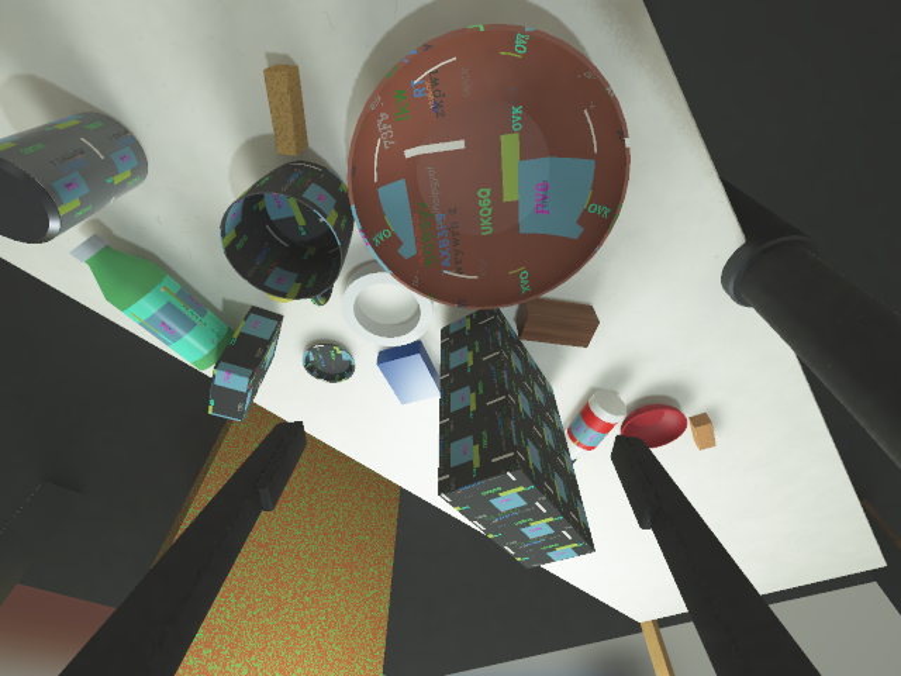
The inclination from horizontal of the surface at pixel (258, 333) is 90 degrees.
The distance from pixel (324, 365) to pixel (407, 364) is 0.118 meters.
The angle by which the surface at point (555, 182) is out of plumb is 60 degrees.
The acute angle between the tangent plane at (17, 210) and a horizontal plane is 0 degrees.
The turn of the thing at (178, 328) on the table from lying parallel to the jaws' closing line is 60 degrees.
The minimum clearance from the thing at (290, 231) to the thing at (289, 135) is 0.011 meters.
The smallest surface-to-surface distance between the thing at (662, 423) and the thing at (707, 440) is 0.018 meters.
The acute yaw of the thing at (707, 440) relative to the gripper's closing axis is 62 degrees.
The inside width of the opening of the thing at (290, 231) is 0.096 meters.
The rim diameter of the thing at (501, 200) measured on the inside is 0.224 meters.
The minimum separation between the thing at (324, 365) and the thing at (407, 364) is 0.032 meters.
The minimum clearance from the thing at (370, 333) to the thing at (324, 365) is 0.042 meters.
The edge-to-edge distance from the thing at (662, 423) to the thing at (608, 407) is 0.020 meters.
